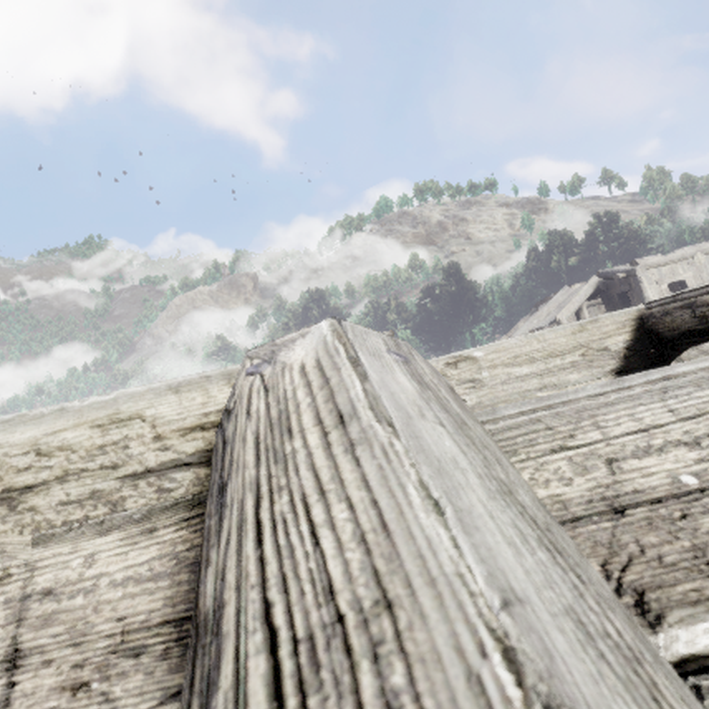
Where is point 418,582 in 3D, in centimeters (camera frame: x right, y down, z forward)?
(5, 19, 48)

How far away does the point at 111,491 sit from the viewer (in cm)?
118

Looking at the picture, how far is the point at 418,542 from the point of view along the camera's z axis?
521mm

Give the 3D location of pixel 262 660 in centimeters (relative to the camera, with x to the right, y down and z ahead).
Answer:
(-8, 25, 47)

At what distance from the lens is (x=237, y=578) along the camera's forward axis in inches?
23.1

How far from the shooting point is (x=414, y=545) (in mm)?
519

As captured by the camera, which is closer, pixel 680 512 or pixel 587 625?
pixel 587 625

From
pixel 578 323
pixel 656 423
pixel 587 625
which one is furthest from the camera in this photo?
pixel 578 323

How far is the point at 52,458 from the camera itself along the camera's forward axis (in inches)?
46.3

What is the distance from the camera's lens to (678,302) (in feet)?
11.3

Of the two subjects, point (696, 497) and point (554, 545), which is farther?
point (696, 497)

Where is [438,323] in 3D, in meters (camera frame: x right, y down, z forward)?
(10.13, -3.99, 66.16)

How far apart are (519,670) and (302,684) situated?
0.16 meters

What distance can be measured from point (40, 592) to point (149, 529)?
8.3 inches

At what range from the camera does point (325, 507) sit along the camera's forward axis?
1.98 ft

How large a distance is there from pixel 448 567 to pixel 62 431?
3.34ft

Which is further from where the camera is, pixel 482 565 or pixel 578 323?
pixel 578 323

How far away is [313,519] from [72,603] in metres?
0.65

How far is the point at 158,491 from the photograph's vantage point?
1180mm

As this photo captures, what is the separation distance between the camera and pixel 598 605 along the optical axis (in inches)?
20.8

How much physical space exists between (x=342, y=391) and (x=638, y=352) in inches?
140

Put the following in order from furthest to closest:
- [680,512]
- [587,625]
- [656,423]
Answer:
[656,423]
[680,512]
[587,625]

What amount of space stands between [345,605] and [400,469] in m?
0.17
